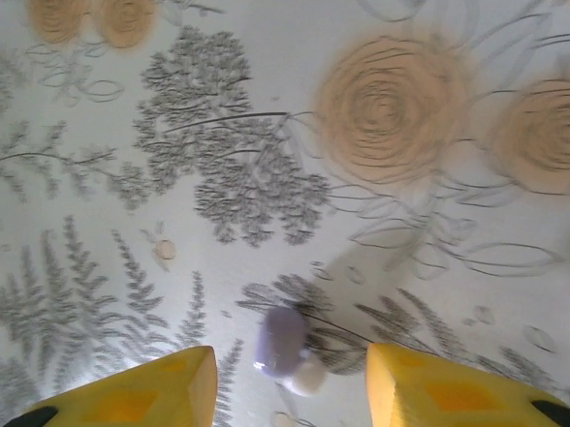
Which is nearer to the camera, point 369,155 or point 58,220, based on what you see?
point 369,155

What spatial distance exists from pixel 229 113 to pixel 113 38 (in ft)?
0.203

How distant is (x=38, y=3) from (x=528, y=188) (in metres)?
0.199

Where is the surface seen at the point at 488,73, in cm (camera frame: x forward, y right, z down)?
(9.2, 4.9, -3.4)

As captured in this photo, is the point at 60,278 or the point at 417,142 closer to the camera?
the point at 417,142

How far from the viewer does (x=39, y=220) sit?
175 mm

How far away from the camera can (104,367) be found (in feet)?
0.536

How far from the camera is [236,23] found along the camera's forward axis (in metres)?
0.121

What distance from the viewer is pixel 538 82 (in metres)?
0.087

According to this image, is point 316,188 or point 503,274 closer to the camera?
point 503,274

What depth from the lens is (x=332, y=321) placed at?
11.4cm

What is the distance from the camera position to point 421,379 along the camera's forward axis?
71 mm

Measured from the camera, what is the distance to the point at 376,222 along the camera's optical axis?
106 mm

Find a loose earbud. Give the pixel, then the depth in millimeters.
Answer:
(286, 344), 111 millimeters

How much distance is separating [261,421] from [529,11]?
142mm

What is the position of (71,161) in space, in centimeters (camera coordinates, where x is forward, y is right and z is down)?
(16.2, -9.2, -2.2)

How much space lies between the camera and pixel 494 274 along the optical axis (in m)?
0.094

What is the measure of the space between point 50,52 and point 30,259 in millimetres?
96
